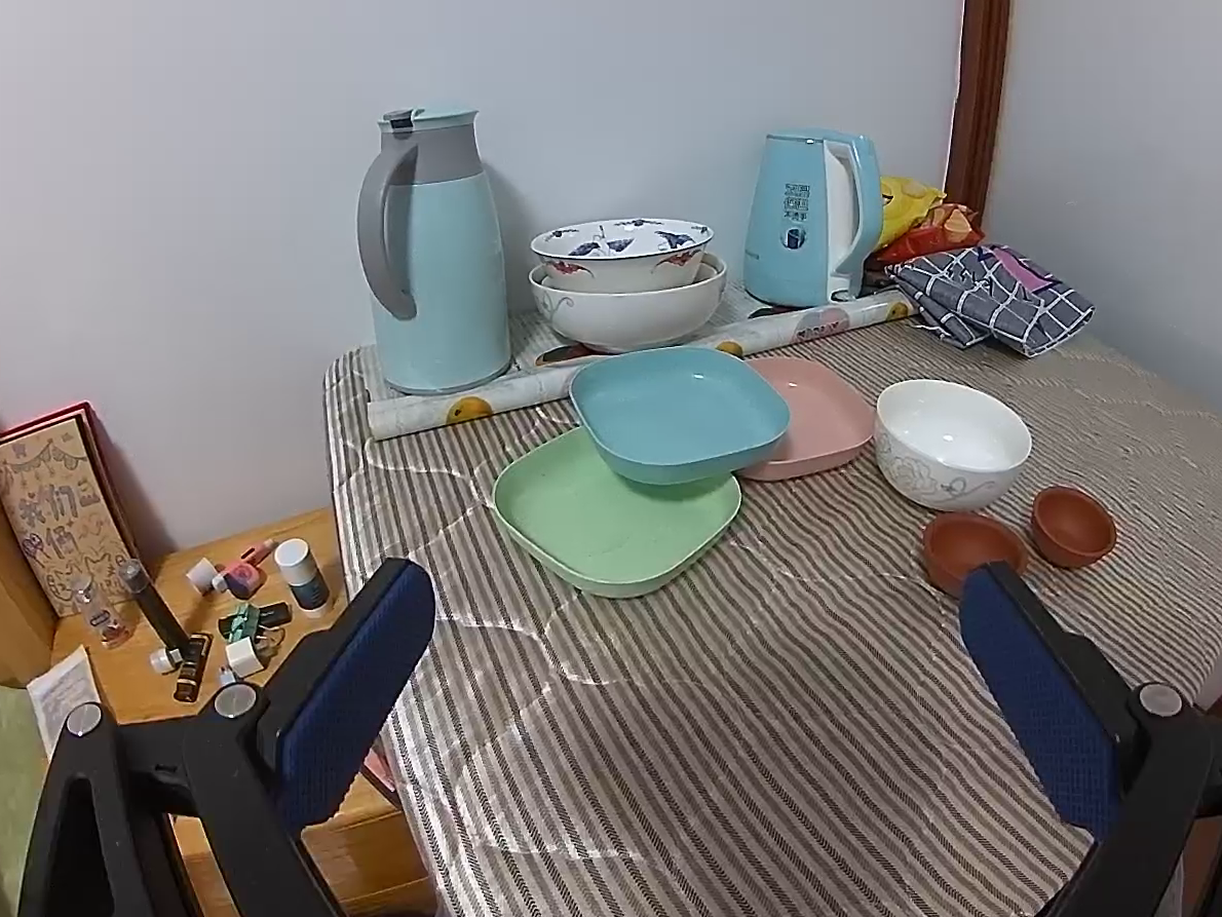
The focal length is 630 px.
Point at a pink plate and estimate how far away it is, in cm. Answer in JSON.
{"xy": [830, 429], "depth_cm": 51.7}
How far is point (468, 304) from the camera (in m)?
0.511
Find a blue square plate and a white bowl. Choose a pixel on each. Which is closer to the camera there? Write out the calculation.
Blue square plate: at (670, 415), depth ≈ 46.5 cm
White bowl: at (613, 322), depth ≈ 55.2 cm
Comparison: 46.5 < 55.2
Answer: blue square plate
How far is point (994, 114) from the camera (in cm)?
91.5
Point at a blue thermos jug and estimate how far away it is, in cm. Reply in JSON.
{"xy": [430, 234], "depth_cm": 46.7}
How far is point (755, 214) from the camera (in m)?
0.727
